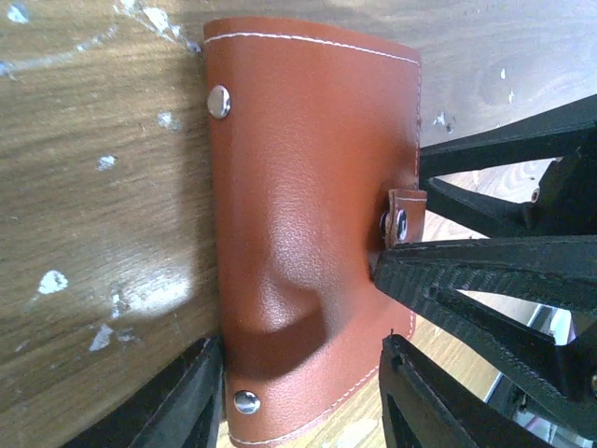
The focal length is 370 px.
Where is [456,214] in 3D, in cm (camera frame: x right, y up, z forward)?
(6.4, 0.6, 14.6)

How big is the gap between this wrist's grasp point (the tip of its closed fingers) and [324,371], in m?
0.013

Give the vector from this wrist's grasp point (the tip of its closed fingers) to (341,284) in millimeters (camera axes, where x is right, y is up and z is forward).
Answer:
(12, 18, 8)

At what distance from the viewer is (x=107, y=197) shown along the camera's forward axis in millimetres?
72

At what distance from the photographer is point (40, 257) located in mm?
66

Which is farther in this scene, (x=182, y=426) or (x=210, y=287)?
(x=210, y=287)

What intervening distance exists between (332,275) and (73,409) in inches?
2.59

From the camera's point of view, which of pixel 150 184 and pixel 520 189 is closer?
pixel 150 184

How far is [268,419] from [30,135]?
3.26 inches

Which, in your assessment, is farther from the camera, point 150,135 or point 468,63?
point 468,63

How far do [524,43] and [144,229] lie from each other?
0.846ft

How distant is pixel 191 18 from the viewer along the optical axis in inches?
3.05

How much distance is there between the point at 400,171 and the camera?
117mm

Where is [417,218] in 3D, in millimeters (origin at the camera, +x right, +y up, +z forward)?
(40, 3, 122)

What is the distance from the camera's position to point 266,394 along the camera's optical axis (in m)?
0.093

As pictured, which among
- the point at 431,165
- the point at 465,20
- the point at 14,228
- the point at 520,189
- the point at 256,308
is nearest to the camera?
the point at 14,228

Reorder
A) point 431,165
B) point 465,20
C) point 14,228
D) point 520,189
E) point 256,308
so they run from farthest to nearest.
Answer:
1. point 520,189
2. point 465,20
3. point 431,165
4. point 256,308
5. point 14,228

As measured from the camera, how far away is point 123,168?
73 millimetres

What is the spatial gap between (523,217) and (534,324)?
0.354 metres

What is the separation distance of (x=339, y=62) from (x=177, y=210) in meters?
0.051

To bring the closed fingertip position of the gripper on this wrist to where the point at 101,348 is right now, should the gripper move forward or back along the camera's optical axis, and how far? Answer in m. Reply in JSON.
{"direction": "back", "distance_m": 0.019}

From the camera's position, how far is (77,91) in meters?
0.065

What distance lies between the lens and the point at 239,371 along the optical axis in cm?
9.1

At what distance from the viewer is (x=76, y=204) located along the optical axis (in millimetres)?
68

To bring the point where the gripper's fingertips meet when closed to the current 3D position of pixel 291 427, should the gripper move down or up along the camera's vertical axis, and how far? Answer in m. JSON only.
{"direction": "down", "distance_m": 0.020}

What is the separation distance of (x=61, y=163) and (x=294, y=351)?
0.220 feet

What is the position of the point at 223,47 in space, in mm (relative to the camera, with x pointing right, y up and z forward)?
(-15, 37, 74)
